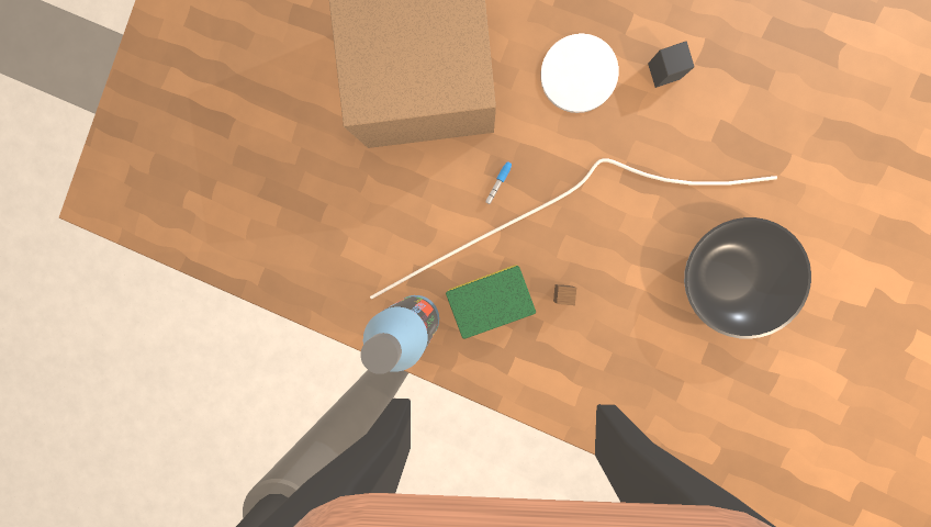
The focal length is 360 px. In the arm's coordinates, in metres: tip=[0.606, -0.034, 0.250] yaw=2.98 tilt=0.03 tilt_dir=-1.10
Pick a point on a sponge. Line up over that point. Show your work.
Sponge: pixel (490, 301)
Spot straight below the gripper: (490, 303)
Error right in the picture ≈ 0.001 m
Error up in the picture ≈ 0.003 m
Picture right, in the arm's axes = (cos(yaw), sin(yaw)) = (cos(2.98), sin(2.98)) = (-0.987, 0.161)
Picture up, in the arm's axes = (-sin(yaw), cos(yaw)) = (-0.161, -0.987)
Move = error right × picture right + error up × picture up = 0.001 × (-0.987, 0.161) + 0.003 × (-0.161, -0.987) = (-0.001, -0.003) m
Target = tip + move = (0.606, -0.034) + (-0.001, -0.003) = (0.605, -0.037) m
Distance to move = √((-0.001)² + (-0.003)²) = 0.003 m
Lined up already (within 0.02 m)? 0.003 < 0.02, so yes
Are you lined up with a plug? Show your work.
Plug: pixel (500, 180)
Spot straight below the gripper: (490, 303)
Error right in the picture ≈ 0.010 m
Error up in the picture ≈ 0.140 m
Picture right, in the arm's axes = (cos(yaw), sin(yaw)) = (cos(2.98), sin(2.98)) = (-0.987, 0.161)
Picture up, in the arm's axes = (-sin(yaw), cos(yaw)) = (-0.161, -0.987)
Move = error right × picture right + error up × picture up = 0.010 × (-0.987, 0.161) + 0.140 × (-0.161, -0.987) = (-0.032, -0.137) m
Target = tip + move = (0.606, -0.034) + (-0.032, -0.137) = (0.574, -0.171) m
Distance to move = √((-0.032)² + (-0.137)²) = 0.141 m
Lined up (within 0.02 m)? 0.141 ≥ 0.02, so no
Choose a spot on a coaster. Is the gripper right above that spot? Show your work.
Coaster: pixel (579, 73)
Spot straight below the gripper: (490, 303)
Error right in the picture ≈ 0.098 m
Error up in the picture ≈ 0.263 m
Picture right, in the arm's axes = (cos(yaw), sin(yaw)) = (cos(2.98), sin(2.98)) = (-0.987, 0.161)
Picture up, in the arm's axes = (-sin(yaw), cos(yaw)) = (-0.161, -0.987)
Move = error right × picture right + error up × picture up = 0.098 × (-0.987, 0.161) + 0.263 × (-0.161, -0.987) = (-0.139, -0.244) m
Target = tip + move = (0.606, -0.034) + (-0.139, -0.244) = (0.467, -0.278) m
Distance to move = √((-0.139)² + (-0.244)²) = 0.281 m
Lined up (within 0.02 m)? 0.281 ≥ 0.02, so no
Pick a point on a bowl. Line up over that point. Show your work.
Bowl: pixel (748, 278)
Spot straight below the gripper: (490, 303)
Error right in the picture ≈ 0.293 m
Error up in the picture ≈ 0.032 m
Picture right, in the arm's axes = (cos(yaw), sin(yaw)) = (cos(2.98), sin(2.98)) = (-0.987, 0.161)
Picture up, in the arm's axes = (-sin(yaw), cos(yaw)) = (-0.161, -0.987)
Move = error right × picture right + error up × picture up = 0.293 × (-0.987, 0.161) + 0.032 × (-0.161, -0.987) = (-0.294, 0.016) m
Target = tip + move = (0.606, -0.034) + (-0.294, 0.016) = (0.312, -0.018) m
Distance to move = √((-0.294)² + 0.016²) = 0.294 m
Lined up already (within 0.02 m)? 0.294 ≥ 0.02, so no
